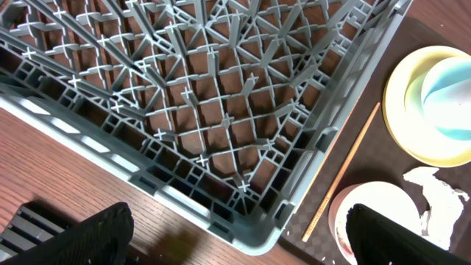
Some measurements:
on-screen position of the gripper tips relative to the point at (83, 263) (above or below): above
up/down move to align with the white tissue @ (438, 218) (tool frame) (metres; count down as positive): 0.20
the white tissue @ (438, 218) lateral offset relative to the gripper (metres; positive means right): 0.30
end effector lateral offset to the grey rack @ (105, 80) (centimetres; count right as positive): -18
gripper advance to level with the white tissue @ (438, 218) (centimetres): 19
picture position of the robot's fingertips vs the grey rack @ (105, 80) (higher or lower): lower
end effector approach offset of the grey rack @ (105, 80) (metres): 0.26
